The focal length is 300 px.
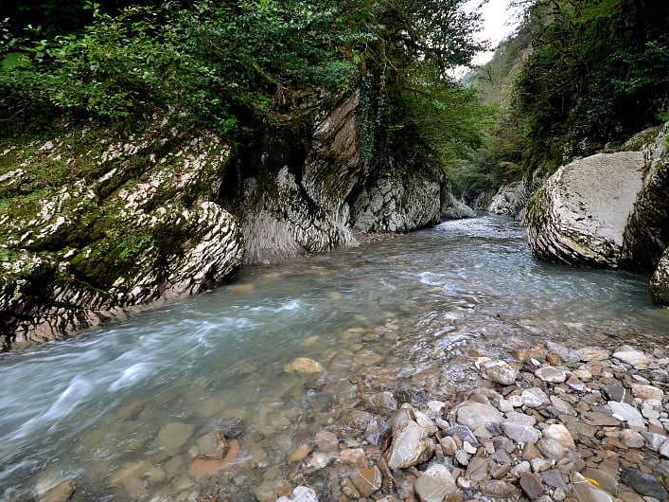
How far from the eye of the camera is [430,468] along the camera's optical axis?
1.63m

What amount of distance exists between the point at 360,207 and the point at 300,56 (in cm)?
691

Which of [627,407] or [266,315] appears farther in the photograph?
[266,315]

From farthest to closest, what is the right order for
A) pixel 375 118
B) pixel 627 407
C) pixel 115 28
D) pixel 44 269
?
pixel 375 118 → pixel 115 28 → pixel 44 269 → pixel 627 407

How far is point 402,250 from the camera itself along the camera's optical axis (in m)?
9.11

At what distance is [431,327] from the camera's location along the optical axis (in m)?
3.50

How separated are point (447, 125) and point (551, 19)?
32.6 ft

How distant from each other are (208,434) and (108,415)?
905mm

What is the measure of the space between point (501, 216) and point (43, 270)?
27.3m

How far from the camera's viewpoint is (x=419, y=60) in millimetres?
11170

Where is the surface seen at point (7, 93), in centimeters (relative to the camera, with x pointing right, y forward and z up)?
(-433, 401, 208)

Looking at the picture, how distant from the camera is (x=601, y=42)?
29.8ft

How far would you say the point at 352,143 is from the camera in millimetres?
9604

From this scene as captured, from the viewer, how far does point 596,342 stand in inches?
116

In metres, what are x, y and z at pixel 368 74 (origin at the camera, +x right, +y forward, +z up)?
(1.08, 9.55, 5.55)

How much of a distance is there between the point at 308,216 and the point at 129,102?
16.1 ft

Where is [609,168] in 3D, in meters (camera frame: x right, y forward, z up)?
(5.43, 5.98, 1.63)

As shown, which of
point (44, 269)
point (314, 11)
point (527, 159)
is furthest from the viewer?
point (527, 159)

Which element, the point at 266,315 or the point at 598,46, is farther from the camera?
the point at 598,46

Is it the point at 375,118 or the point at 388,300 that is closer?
the point at 388,300

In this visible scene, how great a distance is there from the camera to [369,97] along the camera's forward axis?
10.1 metres

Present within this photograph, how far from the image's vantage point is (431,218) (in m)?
17.0

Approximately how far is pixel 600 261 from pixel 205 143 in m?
7.67
